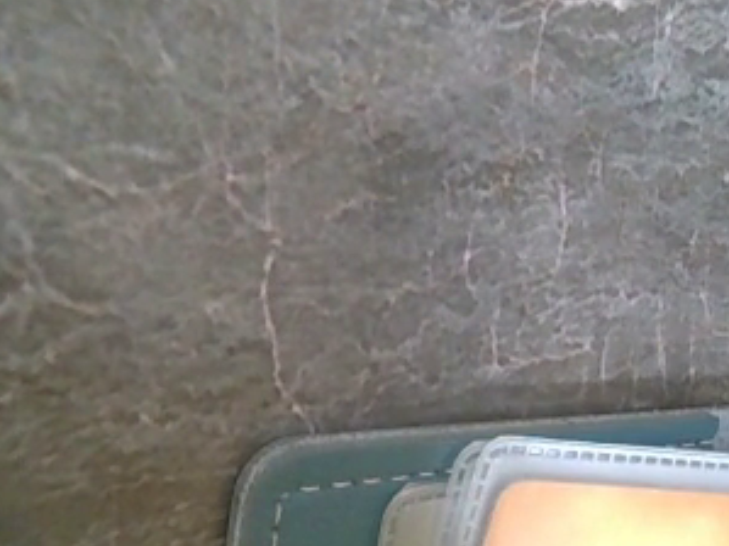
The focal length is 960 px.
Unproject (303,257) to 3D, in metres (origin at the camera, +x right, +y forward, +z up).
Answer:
(-0.005, 0.078, 0.001)

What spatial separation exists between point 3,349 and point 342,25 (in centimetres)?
3.4

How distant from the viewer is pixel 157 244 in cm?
7.2

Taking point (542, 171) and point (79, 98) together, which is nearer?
point (79, 98)

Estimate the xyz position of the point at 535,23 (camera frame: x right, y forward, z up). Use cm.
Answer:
(1.5, 8.4, 2.2)

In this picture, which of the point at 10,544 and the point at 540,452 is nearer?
the point at 10,544

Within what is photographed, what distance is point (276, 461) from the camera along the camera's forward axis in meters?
0.080

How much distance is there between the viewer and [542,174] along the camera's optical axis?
0.089m

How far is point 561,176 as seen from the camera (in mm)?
90

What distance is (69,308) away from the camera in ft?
0.228

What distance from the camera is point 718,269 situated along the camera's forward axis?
0.345ft

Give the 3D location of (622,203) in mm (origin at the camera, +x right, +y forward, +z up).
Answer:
(26, 95, 7)

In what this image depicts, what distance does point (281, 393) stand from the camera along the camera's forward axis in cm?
8.0

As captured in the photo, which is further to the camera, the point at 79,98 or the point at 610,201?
the point at 610,201

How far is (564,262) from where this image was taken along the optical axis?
93 millimetres

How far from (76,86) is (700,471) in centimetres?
7.5

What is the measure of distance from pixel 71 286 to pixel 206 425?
1.6 cm

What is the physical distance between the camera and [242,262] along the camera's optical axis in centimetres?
7.5

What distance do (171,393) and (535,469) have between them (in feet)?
0.123

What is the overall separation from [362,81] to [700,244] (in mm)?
47

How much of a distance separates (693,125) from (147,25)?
5.7 cm
